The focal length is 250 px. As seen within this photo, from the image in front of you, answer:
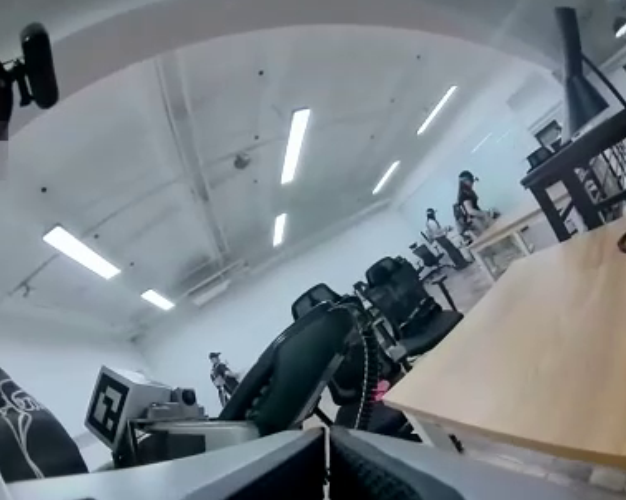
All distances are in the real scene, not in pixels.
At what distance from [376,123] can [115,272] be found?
4895 mm

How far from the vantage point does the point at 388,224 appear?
5731mm

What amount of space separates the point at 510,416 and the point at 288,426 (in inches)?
12.65

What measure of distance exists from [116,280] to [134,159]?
2.203m

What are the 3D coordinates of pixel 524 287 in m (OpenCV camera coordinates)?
(0.611, 0.083, 0.582)

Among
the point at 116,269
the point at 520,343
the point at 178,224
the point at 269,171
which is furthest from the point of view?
the point at 269,171

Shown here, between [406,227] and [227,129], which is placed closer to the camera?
[227,129]

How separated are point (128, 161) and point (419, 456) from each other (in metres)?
3.211

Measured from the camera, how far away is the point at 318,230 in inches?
222.21

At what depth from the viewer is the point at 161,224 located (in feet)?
11.314

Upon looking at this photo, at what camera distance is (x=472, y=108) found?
4.583 m

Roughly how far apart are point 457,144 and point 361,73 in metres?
2.976

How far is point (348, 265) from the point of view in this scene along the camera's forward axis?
5.297 metres

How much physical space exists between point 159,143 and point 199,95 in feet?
2.126

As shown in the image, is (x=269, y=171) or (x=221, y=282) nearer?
(x=269, y=171)

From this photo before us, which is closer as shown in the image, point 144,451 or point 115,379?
point 144,451

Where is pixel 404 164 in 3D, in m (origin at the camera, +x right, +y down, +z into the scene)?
(2.191, -2.138, 5.895)

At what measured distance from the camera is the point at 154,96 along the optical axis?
203.3 cm

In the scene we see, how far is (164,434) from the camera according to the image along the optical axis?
143mm

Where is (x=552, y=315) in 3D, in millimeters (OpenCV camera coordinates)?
(487, 110, 371)

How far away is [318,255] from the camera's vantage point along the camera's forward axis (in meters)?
5.407

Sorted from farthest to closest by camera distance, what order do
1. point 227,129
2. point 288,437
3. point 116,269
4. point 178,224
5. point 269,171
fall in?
point 269,171, point 178,224, point 227,129, point 116,269, point 288,437

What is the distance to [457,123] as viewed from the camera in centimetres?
498.1
